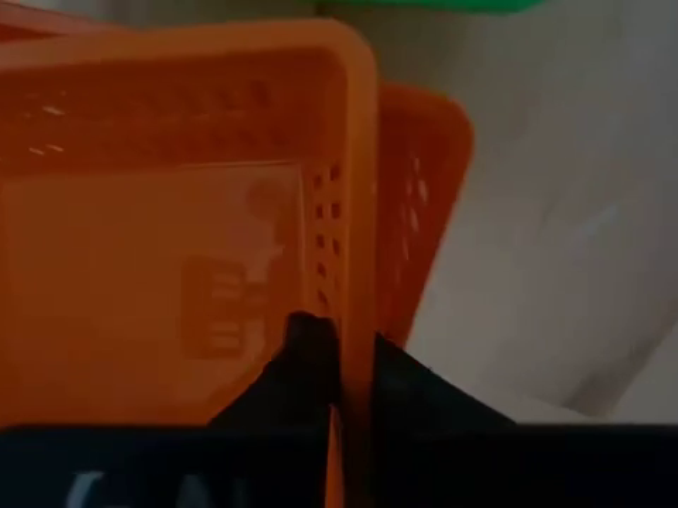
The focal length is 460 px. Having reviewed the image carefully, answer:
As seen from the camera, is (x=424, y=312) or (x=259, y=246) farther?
(x=424, y=312)

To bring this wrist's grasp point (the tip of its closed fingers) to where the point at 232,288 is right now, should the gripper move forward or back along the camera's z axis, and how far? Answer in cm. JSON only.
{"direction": "forward", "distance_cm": 4.2}

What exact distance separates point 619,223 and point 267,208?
4.44 inches

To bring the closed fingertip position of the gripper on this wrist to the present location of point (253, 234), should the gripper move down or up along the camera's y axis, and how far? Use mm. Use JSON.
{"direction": "up", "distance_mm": 27}

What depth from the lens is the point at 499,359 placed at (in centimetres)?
18.0

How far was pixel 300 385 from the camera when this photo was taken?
0.07m

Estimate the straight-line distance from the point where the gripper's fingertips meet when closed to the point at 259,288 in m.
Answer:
0.05

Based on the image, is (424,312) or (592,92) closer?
(592,92)

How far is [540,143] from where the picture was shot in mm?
147

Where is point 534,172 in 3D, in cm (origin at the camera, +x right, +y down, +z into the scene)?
(6.1, -2.6, 15.1)

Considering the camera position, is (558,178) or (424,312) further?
(424,312)

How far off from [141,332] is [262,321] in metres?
0.04

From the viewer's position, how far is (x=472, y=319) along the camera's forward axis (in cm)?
17.5

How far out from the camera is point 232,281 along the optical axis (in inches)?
5.97

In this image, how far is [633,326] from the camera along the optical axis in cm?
16.7

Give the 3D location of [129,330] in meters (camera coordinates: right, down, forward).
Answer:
(-0.075, 0.027, 0.156)

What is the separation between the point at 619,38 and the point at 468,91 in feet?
0.13

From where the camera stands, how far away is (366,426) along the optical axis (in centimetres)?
7.9

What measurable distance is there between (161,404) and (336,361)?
99 mm

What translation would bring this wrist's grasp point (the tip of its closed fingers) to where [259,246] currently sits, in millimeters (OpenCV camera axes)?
(-27, -23, 40)

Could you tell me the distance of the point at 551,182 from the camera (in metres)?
0.15

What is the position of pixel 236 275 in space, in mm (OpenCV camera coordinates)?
(-35, 7, 151)

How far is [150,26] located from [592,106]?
14.2 centimetres

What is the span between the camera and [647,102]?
0.456 feet

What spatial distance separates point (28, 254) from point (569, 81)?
0.609ft
